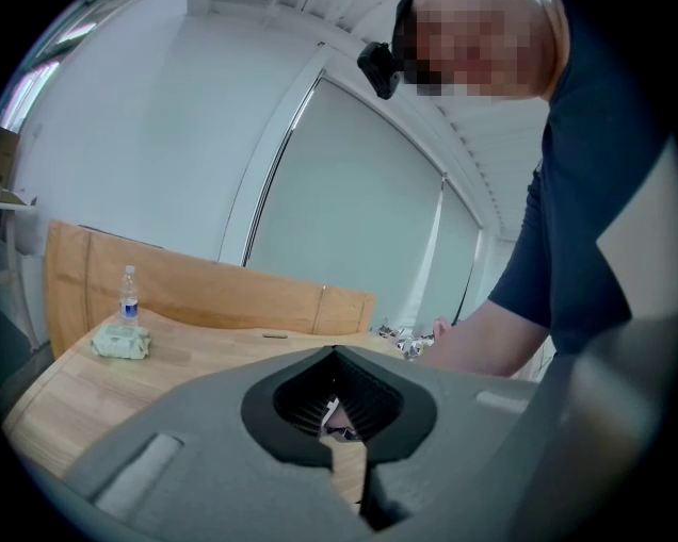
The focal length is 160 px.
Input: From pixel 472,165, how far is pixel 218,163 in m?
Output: approximately 2.91 m
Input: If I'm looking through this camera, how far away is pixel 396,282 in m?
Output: approximately 1.55 m
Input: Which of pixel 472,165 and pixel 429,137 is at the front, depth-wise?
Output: pixel 429,137
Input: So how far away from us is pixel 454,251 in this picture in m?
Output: approximately 2.18 m
